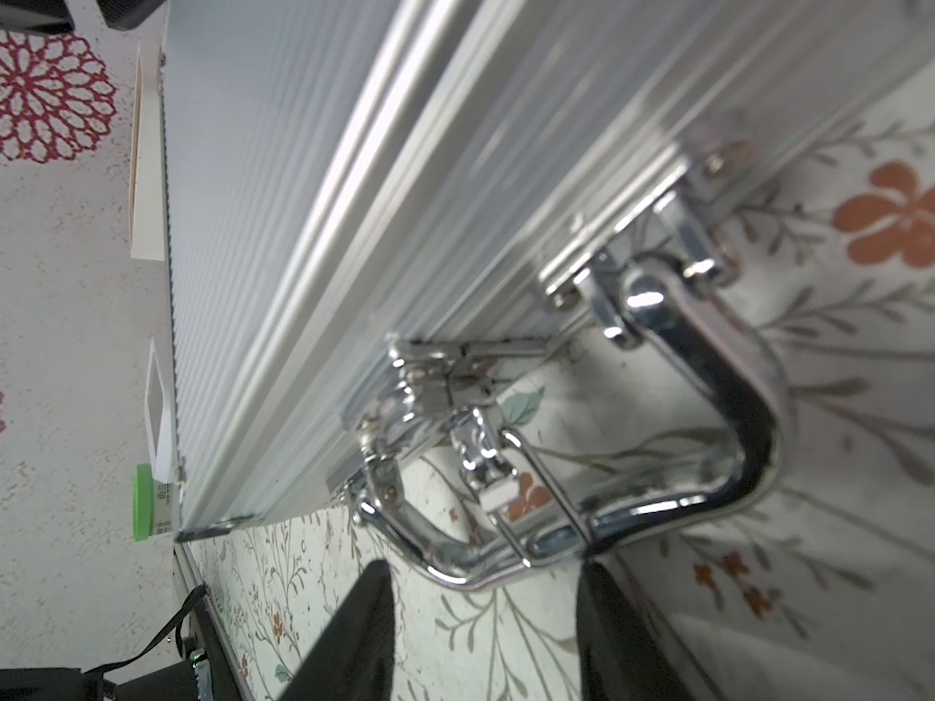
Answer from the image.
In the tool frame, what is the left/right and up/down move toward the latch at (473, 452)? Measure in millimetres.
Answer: Left: 3 millimeters, then up: 24 millimeters.
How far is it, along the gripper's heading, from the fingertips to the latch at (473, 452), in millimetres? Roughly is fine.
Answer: 13 millimeters.
